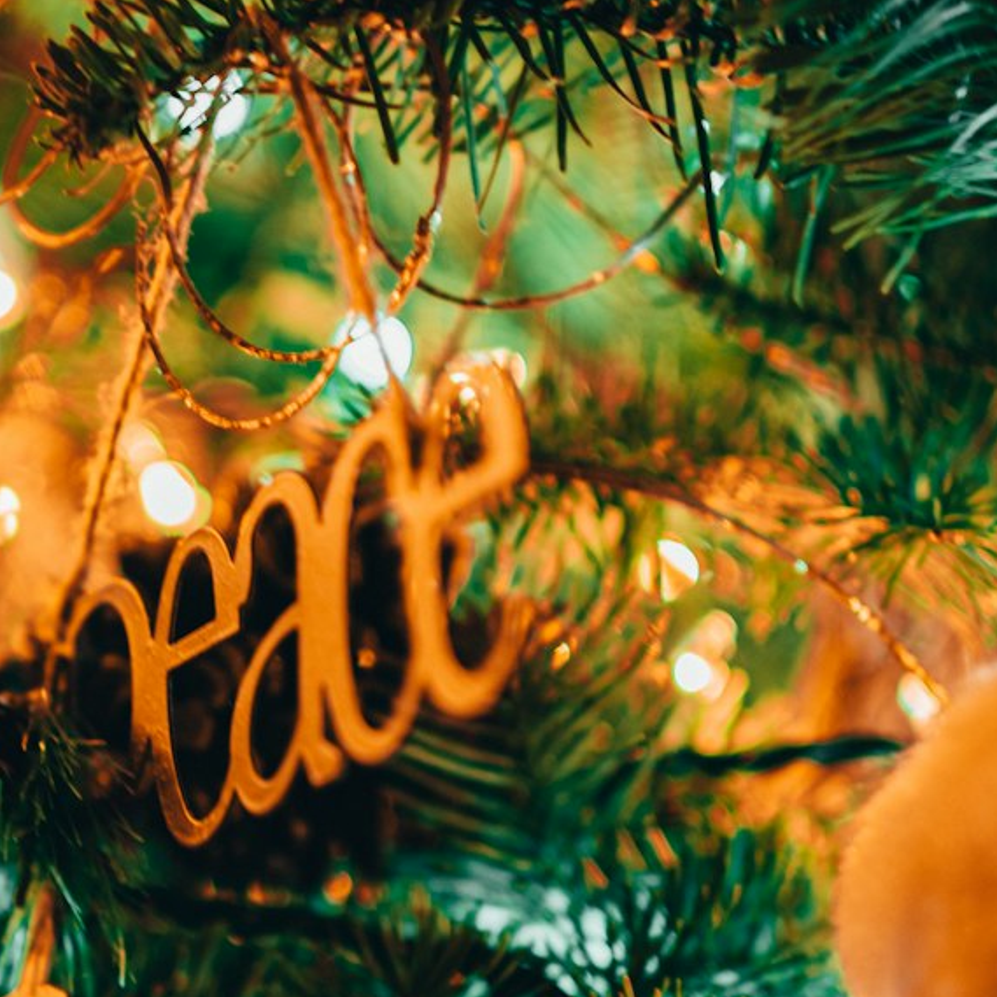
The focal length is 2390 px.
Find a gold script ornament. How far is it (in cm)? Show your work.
Position in the image: (325, 610)
Endpoints: (153, 773), (519, 416)
Size in the image = √((519 − 153)² + (773 − 416)²) = 511 px
Real size ≈ 8.5 cm
Depth = focal length × real size ÷ size in the image = 2390 × 8.5 ÷ 511 = 39.8 cm
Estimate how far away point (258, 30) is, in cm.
34.5
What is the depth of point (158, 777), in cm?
39.9
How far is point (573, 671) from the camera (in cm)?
41.9
